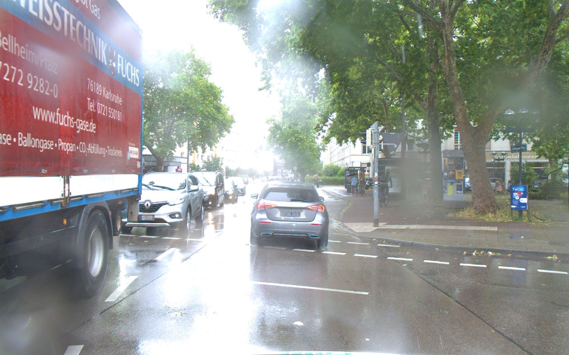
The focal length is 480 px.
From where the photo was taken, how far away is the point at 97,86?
230 inches

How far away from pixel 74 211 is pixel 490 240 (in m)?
10.6

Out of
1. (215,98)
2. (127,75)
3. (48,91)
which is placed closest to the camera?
(48,91)

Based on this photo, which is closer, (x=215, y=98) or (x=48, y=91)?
(x=48, y=91)

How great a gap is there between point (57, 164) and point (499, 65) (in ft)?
91.4

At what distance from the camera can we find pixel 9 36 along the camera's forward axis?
374 centimetres

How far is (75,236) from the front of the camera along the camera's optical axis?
17.6ft

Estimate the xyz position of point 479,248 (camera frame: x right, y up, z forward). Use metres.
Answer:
(4.50, -1.65, 11.29)

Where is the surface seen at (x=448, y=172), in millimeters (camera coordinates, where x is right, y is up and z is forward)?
(7836, 98, 23529)

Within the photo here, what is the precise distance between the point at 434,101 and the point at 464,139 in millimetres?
8520

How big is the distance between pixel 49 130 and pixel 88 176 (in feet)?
3.67

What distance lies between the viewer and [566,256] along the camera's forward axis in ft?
34.2

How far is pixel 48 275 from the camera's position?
449cm

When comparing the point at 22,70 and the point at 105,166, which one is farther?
the point at 105,166

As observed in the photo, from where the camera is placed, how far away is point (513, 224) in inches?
634

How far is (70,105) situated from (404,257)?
24.1 ft

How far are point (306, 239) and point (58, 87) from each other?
21.0 feet

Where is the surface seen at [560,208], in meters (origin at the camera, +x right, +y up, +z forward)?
(12.37, -1.49, 21.78)

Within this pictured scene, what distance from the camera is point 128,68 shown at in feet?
23.6

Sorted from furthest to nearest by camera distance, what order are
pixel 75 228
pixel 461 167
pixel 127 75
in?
1. pixel 461 167
2. pixel 127 75
3. pixel 75 228

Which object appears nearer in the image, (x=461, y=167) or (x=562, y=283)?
(x=562, y=283)

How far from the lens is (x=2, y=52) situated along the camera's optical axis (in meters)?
3.63

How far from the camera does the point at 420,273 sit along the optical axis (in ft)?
27.0
